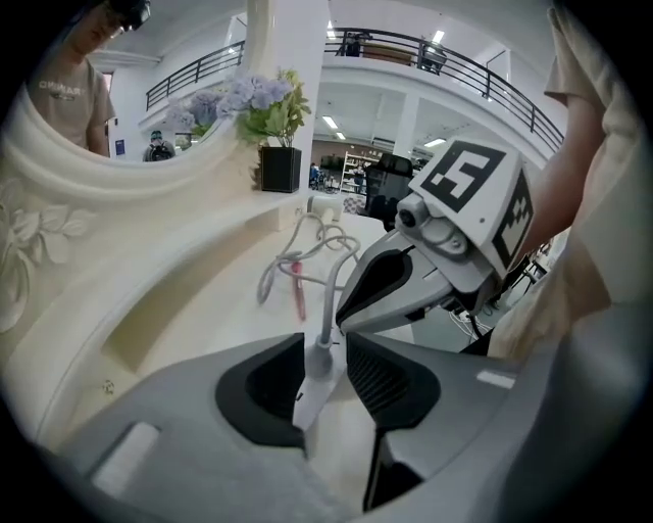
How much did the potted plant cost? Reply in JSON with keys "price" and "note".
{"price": null, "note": "can't tell the price from a photo"}
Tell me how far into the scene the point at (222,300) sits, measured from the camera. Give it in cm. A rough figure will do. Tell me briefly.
Around 20 centimeters.
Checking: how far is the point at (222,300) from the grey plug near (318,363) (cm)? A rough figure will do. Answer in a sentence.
I get 16 centimeters.
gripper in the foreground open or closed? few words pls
Closed on something
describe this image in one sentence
A gripper holds the white end of a grey cable over a white dressing table with a mirror and a potted purple flower, while a second gripper with a black-and-white marker and a person in a beige top are on the right.
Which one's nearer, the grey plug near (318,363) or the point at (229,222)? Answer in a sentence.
The grey plug near (318,363) is closer.
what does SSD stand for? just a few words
Solid-state drive
